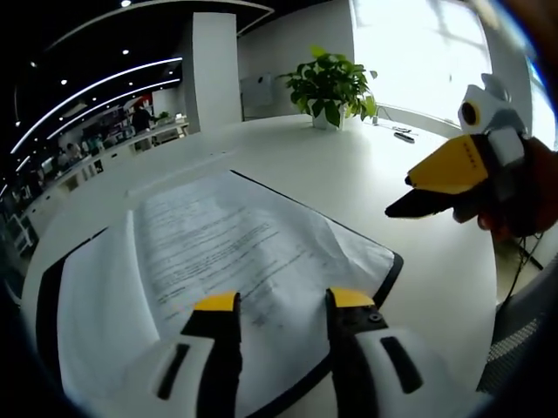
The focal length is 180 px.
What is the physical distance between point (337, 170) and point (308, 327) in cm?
28.3

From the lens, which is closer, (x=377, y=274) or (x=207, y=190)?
(x=377, y=274)

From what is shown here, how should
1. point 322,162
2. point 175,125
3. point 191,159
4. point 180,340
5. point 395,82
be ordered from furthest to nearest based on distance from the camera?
point 175,125
point 395,82
point 191,159
point 322,162
point 180,340

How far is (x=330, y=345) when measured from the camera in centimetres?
7.9

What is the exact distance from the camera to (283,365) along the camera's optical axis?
7.7cm

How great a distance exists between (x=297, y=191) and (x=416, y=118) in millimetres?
2082

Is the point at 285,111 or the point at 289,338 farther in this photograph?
the point at 285,111

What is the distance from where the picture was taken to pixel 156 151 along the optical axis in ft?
2.019

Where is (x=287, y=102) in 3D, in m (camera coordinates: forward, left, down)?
(2.605, -0.091, -1.718)

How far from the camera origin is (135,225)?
0.619ft

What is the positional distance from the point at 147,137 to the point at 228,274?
2355 millimetres

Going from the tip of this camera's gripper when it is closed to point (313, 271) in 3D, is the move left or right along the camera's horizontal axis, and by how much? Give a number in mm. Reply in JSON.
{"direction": "right", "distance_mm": 21}

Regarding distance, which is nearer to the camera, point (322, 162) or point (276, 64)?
point (322, 162)

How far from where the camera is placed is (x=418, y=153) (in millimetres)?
450

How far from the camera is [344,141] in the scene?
1.675ft

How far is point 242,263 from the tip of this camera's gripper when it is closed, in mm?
48

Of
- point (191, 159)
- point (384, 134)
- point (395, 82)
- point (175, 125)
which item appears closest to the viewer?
point (191, 159)

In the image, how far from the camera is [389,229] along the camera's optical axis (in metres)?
0.183

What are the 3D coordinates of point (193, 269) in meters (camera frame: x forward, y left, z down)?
(0.138, 0.075, 0.052)

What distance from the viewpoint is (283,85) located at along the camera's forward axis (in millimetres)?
2489

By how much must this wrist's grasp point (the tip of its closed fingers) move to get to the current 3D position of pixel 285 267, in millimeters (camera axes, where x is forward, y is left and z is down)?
(25, 0, -12)

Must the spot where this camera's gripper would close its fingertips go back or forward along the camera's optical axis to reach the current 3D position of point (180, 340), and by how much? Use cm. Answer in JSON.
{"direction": "back", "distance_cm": 6.2}

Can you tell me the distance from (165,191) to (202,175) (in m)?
0.082

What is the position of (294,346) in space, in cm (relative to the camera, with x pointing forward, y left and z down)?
(8.8, -0.8, 8.3)

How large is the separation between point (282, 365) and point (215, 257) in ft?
0.344

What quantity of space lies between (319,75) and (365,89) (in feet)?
0.627

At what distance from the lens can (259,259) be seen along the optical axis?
149 millimetres
